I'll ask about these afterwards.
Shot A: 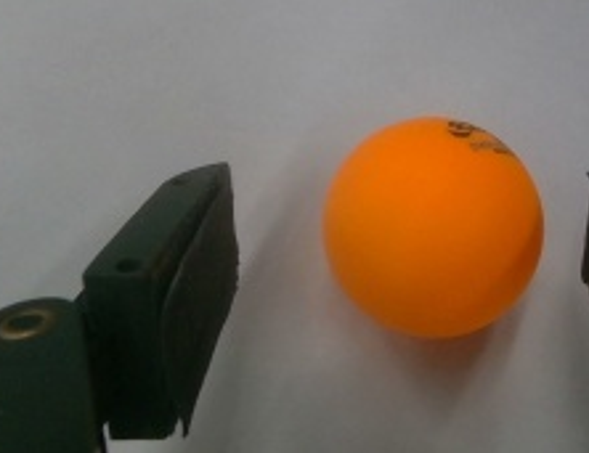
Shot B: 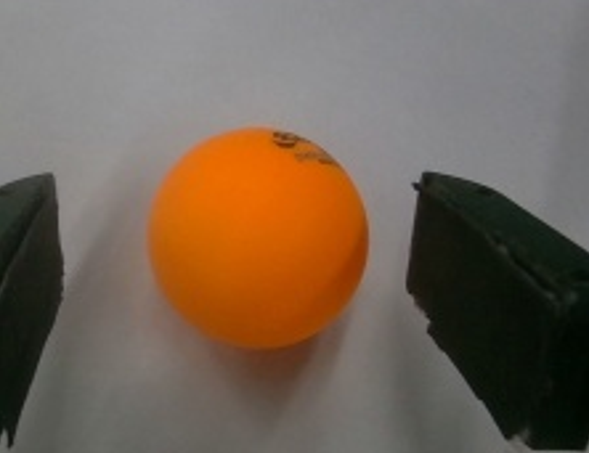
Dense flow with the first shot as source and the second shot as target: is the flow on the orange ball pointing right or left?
Left

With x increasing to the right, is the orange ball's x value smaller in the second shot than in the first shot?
Yes

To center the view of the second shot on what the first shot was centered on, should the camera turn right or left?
Left

